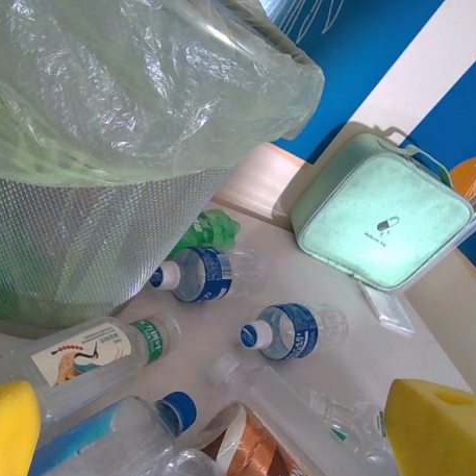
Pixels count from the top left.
How far away does the green bottle at <208, 230> sit from the point where this was shot? Measure in inches. Roughly is fine.
about 20 inches
Let me know if the brown-labelled bottle at <261, 471> or the blue-capped bottle at <126, 429> is nearer to the fingertips.
the blue-capped bottle
How far in the gripper's pointing direction does the white-and-green-labelled bottle at <96, 349> lie beyond the fingertips? Measure in inches. Roughly is fine.
about 7 inches
What left-right shift would put the TCP in line with the white-and-green-labelled bottle at <96, 349>? Measure in inches. Roughly is fine.
3 inches to the left
